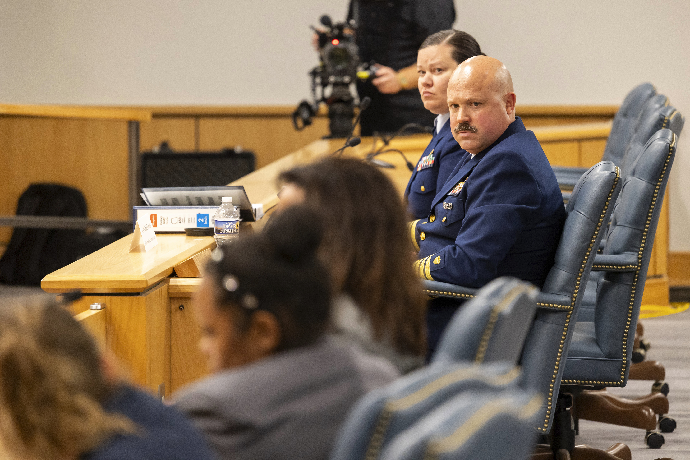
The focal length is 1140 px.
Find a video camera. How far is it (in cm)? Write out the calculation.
Position in the image: (334, 78)
Edges: (328, 136), (345, 23)
Size in the image = sqrt((345 - 328)^2 + (136 - 23)^2) = 114 px
Physical size ≈ 41.9 cm
Distance from the camera = focal length * physical size / size in the image = 1140 * 41.9 / 114 = 419.0 cm
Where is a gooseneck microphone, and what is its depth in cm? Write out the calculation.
Position in the image: (388, 142)
Edges: (370, 163), (429, 126)
Size in the image = sqrt((429 - 370)^2 + (163 - 126)^2) = 70 px
Physical size ≈ 21.8 cm
Distance from the camera = focal length * physical size / size in the image = 1140 * 21.8 / 70 = 355.0 cm
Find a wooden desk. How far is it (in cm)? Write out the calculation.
Position in the image: (172, 306)
Edges: (75, 311), (601, 152)
Size in the image = sqrt((601 - 75)^2 + (311 - 152)^2) = 550 px
Physical size ≈ 128.9 cm
Distance from the camera = focal length * physical size / size in the image = 1140 * 128.9 / 550 = 267.2 cm
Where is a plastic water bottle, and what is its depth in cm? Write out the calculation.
Position in the image: (226, 223)
Edges: (221, 247), (228, 196)
Size in the image = sqrt((228 - 221)^2 + (247 - 196)^2) = 51 px
Physical size ≈ 12.8 cm
Distance from the camera = focal length * physical size / size in the image = 1140 * 12.8 / 51 = 286.1 cm
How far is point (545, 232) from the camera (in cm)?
264.5
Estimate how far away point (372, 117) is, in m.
4.296
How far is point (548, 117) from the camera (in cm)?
559.7
